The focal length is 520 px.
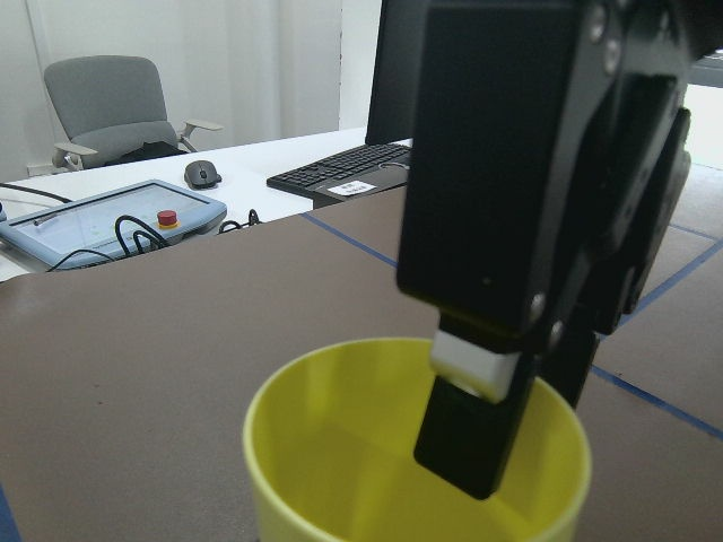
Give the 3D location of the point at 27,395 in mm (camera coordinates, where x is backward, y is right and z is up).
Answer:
(-378, -242, -89)

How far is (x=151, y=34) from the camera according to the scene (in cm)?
224.3

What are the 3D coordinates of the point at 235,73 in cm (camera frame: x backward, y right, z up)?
(-252.8, -60.7, 96.1)

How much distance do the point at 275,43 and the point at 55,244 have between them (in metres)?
1.881

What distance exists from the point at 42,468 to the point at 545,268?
1.135 ft

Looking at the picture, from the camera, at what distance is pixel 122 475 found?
32.2 cm

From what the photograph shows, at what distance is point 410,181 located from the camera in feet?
0.343

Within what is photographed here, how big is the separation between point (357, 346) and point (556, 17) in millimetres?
96

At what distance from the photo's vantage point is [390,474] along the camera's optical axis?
0.155m

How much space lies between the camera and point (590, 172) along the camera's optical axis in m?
0.109

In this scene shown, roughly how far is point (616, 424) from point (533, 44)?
14.53 inches

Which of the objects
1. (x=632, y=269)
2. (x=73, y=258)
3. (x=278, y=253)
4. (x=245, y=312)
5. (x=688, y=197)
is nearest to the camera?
(x=632, y=269)

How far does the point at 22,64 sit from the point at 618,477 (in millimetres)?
2389

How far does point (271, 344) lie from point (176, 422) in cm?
10.7

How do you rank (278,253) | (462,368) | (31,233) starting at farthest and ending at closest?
(31,233), (278,253), (462,368)

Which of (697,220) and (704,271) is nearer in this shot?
(704,271)

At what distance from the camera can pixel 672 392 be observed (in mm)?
418

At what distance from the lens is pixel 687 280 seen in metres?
0.589

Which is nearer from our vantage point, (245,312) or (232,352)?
(232,352)

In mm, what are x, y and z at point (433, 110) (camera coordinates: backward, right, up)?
(-97, 13, 30)

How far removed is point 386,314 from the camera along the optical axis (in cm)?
49.8

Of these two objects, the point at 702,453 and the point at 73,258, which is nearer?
the point at 702,453

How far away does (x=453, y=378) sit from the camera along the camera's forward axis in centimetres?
12.5
